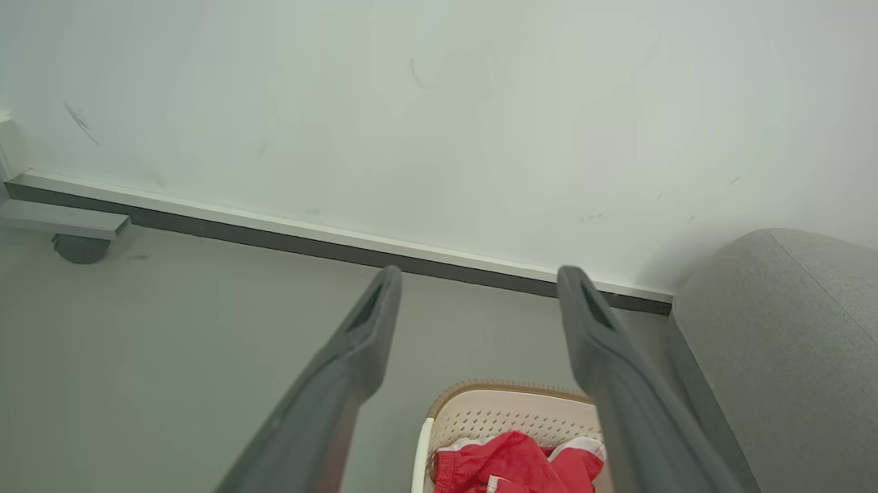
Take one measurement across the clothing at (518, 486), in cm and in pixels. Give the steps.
Physical size ≈ 19.3 cm
Endpoints: (434, 486), (593, 486)
Size in the image = 593 - 434 = 159 px
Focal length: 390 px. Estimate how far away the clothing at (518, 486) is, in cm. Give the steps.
Depth = focal length * physical size / size in the image = 390 * 19.3 / 159 = 47.3 cm
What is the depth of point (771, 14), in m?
0.541
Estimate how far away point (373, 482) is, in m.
0.483
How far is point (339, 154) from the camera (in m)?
0.618
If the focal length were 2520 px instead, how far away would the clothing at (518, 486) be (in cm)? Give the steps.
Depth = focal length * physical size / size in the image = 2520 * 19.3 / 159 = 305.9 cm
